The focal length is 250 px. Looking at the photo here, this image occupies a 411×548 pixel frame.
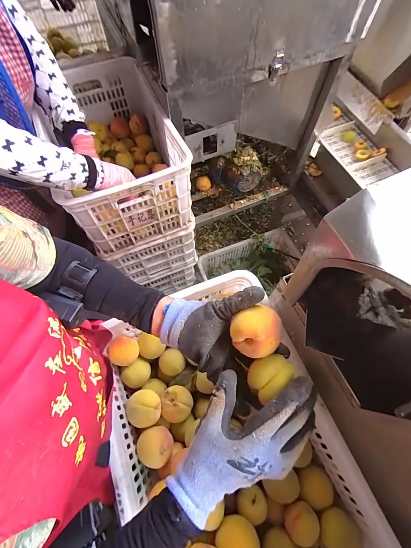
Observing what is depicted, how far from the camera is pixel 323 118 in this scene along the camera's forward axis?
1.470 m

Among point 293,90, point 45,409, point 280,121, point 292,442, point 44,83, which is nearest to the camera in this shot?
point 45,409

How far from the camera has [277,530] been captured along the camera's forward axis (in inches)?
17.92

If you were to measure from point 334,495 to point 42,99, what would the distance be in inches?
43.47

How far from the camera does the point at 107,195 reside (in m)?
0.617

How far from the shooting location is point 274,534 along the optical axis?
17.67 inches

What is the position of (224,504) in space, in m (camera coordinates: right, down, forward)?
(0.033, 0.409, 0.452)

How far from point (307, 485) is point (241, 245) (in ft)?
3.582

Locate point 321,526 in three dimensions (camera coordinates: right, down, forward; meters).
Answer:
(0.204, 0.444, 0.449)

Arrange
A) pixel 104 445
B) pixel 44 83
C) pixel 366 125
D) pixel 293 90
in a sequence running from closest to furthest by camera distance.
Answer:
pixel 104 445 < pixel 44 83 < pixel 293 90 < pixel 366 125

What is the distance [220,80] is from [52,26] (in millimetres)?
902

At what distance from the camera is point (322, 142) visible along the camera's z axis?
3.796ft

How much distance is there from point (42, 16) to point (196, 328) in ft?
4.680

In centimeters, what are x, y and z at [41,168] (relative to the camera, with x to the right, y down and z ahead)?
(-31.1, -19.9, 48.3)

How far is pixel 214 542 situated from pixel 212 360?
32.6 centimetres

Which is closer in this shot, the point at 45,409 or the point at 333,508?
the point at 45,409

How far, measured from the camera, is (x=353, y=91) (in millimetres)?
1357

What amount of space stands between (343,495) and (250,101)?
102.3cm

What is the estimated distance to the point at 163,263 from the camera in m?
1.039

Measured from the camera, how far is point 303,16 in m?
0.631

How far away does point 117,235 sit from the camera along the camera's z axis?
779mm

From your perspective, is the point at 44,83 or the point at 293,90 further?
the point at 293,90

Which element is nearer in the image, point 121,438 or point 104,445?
point 104,445
